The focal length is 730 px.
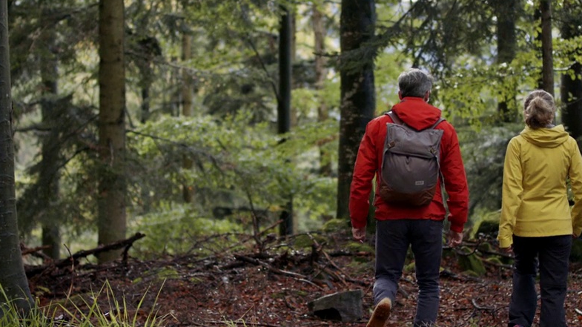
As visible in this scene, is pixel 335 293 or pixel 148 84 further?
pixel 148 84

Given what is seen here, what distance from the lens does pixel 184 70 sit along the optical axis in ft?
46.2

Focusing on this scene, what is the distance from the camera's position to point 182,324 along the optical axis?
19.4 ft

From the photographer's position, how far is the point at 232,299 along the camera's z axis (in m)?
6.93

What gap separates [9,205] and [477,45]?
642cm

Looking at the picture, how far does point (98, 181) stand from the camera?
34.0ft

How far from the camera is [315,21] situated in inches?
896

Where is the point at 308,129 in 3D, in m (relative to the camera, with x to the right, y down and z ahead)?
(0.40, -0.78, 16.66)

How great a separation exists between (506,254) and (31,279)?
530cm

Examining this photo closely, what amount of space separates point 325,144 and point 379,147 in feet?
43.4

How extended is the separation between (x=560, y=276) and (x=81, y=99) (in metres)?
9.97

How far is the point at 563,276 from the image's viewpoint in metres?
5.15

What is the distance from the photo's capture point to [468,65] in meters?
11.8

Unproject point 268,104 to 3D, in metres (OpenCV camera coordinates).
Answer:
(-0.72, -1.92, 23.84)

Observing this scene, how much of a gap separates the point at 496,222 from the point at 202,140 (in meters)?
8.17

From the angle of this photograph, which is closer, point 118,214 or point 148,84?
point 118,214

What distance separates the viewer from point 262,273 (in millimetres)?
7822

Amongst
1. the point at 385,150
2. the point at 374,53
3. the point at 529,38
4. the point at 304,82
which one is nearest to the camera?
the point at 385,150

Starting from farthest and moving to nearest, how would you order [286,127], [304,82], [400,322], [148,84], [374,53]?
[304,82] > [286,127] > [148,84] > [374,53] > [400,322]

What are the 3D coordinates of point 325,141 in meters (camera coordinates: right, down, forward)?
(0.91, -0.59, 19.17)

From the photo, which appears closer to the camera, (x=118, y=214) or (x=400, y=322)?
(x=400, y=322)

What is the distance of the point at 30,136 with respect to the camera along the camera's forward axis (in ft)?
58.7

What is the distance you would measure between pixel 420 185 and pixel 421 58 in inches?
190
